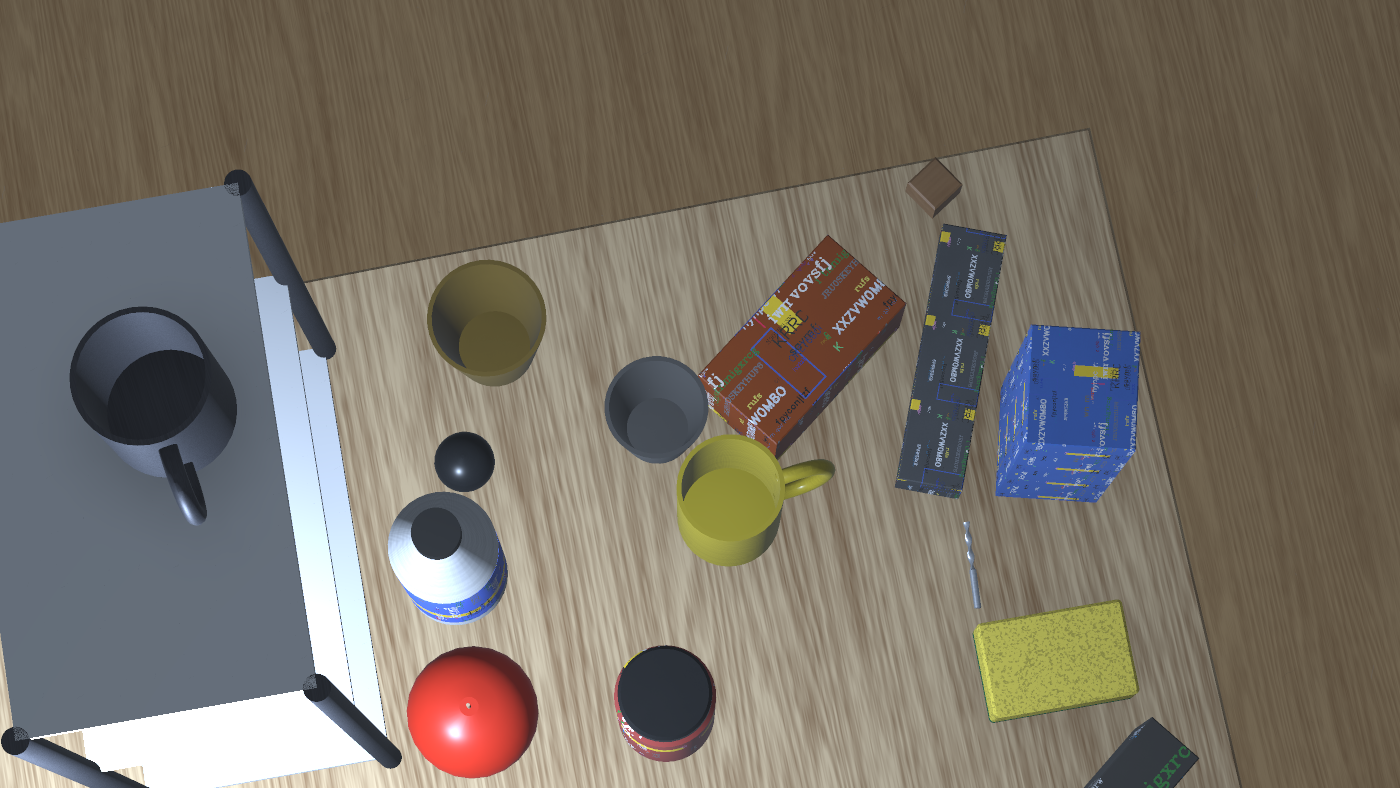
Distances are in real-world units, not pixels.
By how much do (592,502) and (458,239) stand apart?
2.672ft

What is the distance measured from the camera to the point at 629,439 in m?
2.220

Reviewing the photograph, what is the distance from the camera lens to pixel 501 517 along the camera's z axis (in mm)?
2215

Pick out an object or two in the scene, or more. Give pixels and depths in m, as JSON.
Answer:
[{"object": "cube", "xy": [933, 187], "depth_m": 2.231}, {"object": "cup", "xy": [487, 321], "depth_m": 2.235}]

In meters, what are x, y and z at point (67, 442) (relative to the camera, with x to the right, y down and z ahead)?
(-0.332, 0.025, 1.774)

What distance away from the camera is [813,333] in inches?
85.05

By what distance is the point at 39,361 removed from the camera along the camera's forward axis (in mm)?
1782

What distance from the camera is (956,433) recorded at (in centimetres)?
218.9

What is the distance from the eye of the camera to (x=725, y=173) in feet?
9.853

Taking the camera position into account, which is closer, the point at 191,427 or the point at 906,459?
the point at 191,427

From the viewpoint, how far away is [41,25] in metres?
3.026

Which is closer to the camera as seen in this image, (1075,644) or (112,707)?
(112,707)

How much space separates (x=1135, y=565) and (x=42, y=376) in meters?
0.774

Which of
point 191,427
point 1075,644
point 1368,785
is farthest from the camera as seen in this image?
point 1368,785

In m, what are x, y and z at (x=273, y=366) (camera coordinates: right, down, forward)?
(-0.253, -0.016, 2.004)

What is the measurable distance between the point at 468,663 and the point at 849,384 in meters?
0.319

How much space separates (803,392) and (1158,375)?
884mm

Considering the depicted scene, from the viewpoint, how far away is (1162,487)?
7.283ft
